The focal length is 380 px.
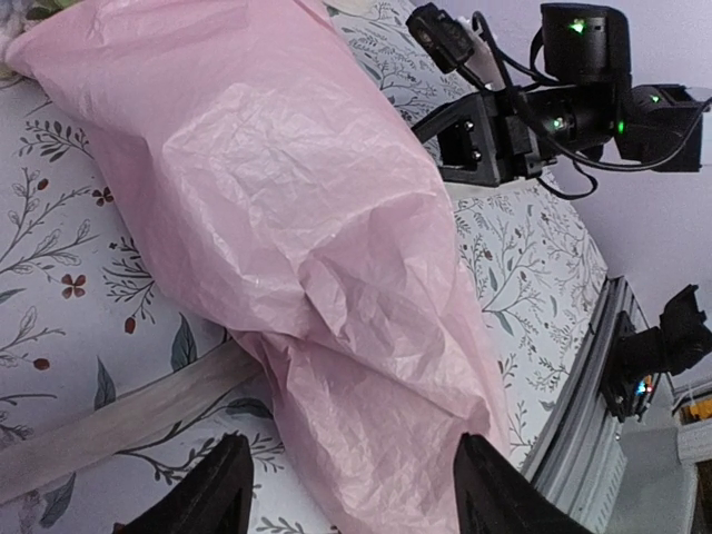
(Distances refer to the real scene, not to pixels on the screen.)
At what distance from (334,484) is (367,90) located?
0.555 ft

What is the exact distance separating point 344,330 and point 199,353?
0.081 m

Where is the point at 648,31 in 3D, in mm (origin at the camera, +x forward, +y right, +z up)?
(390, 462, 362)

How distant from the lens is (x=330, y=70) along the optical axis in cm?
14.1

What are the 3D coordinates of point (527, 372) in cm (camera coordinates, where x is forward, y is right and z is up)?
(30.4, 15.6, -9.7)

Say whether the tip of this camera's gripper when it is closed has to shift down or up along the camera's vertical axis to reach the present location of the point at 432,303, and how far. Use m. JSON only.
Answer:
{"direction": "up", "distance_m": 0.035}

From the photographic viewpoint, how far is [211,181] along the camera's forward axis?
4.74 inches

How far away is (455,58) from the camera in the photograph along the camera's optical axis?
239 mm

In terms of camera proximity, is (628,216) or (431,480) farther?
(628,216)

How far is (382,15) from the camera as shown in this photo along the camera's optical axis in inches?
19.06

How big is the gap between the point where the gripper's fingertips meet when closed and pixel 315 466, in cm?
6.7

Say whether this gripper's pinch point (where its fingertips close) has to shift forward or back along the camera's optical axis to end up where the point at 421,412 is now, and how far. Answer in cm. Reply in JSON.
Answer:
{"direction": "forward", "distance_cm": 5.4}

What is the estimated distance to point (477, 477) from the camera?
0.075 metres

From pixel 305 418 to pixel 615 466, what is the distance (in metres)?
0.415

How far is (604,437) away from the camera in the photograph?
0.335m

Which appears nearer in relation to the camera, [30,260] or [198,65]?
[198,65]

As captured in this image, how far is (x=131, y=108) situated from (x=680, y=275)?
0.770 meters

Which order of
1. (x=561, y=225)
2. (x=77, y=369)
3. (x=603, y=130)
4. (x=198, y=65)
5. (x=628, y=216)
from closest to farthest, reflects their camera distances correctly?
(x=198, y=65) → (x=77, y=369) → (x=603, y=130) → (x=561, y=225) → (x=628, y=216)

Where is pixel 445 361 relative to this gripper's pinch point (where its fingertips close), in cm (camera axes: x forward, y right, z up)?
(4.9, 3.6, 1.3)

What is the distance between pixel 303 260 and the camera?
144 millimetres

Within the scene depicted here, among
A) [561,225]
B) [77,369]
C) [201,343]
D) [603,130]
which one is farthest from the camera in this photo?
[561,225]

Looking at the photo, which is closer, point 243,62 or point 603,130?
point 243,62

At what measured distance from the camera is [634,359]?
15.30 inches

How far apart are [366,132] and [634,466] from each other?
531 millimetres

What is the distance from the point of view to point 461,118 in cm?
23.9

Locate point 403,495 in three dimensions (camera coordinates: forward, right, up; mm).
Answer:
(146, 22, -104)
